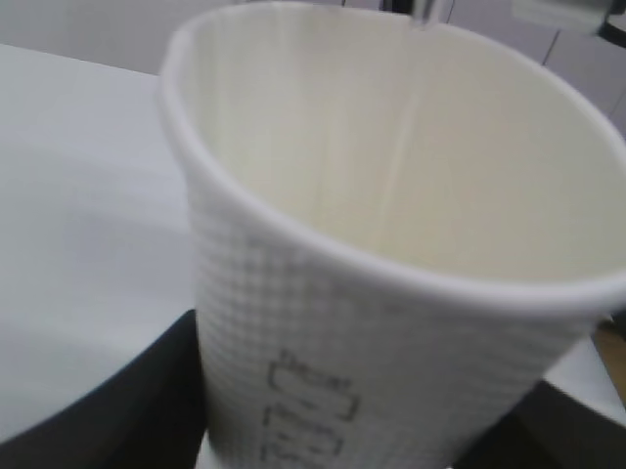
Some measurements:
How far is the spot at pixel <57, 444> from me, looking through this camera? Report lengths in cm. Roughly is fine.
6 cm
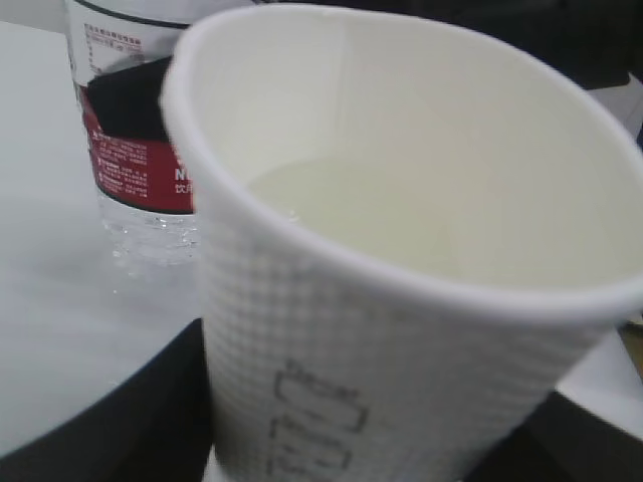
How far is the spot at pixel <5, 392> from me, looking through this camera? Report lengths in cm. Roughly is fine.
21 cm
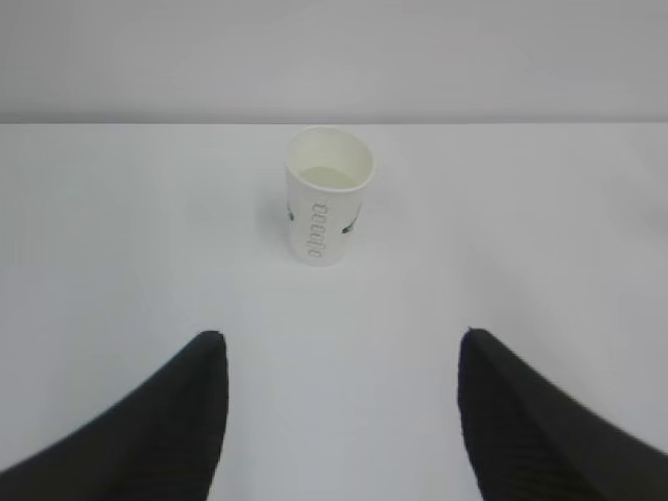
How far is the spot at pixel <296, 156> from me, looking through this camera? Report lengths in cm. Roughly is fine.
46 cm
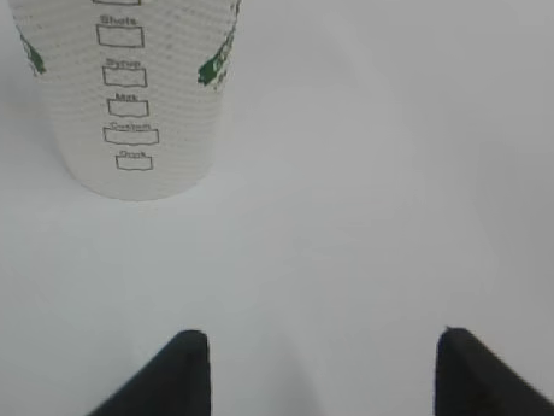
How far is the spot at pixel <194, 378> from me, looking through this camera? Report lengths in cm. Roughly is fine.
11 cm
